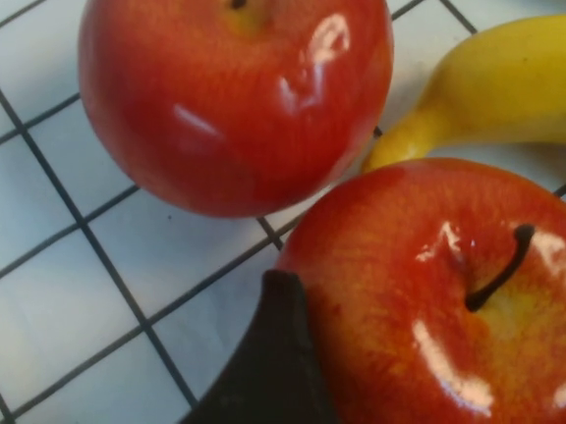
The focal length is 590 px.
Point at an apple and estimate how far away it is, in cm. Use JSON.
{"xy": [235, 70], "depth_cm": 12.3}
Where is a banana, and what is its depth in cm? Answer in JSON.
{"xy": [497, 87], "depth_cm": 16.1}
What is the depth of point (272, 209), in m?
0.14
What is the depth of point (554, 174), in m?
0.18
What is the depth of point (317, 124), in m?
0.13
